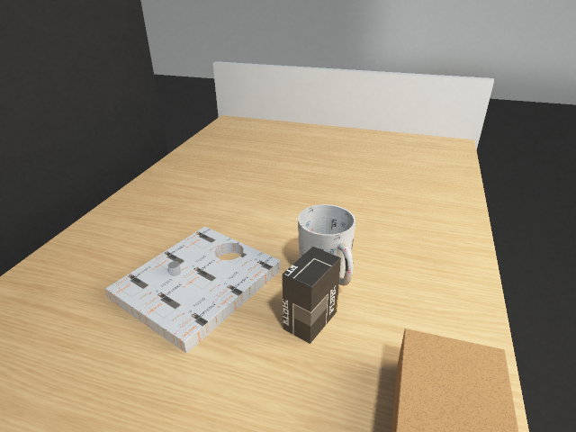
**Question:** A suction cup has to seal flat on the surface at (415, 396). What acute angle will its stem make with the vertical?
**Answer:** 0 deg

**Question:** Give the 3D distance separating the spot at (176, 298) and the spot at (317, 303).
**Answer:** 188 mm

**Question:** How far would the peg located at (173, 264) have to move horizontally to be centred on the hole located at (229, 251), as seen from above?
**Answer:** 85 mm

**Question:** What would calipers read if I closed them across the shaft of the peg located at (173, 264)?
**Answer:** 16 mm

